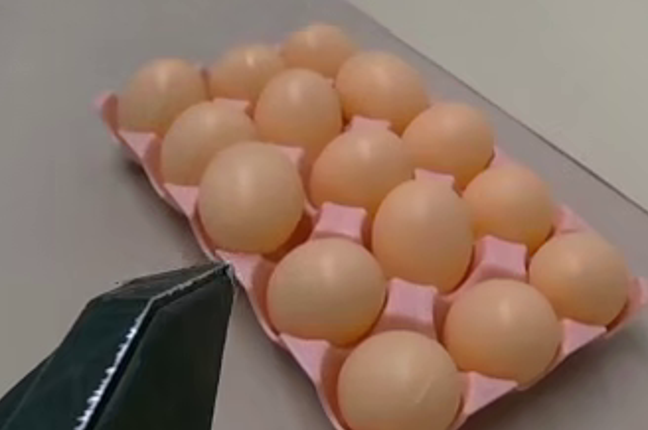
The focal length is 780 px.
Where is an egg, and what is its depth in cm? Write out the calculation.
Position in the image: (398, 381)
Endpoints: (338, 375), (460, 400)
Span in the image = sqrt((460 - 338)**2 + (400 - 375)**2) = 125 px
True span ~ 3.9 cm
Distance = focal length * true span / span in the image = 780 * 3.9 / 125 = 24.3 cm
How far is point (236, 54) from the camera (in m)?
0.37
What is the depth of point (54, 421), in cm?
6.1
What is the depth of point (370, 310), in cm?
26.3
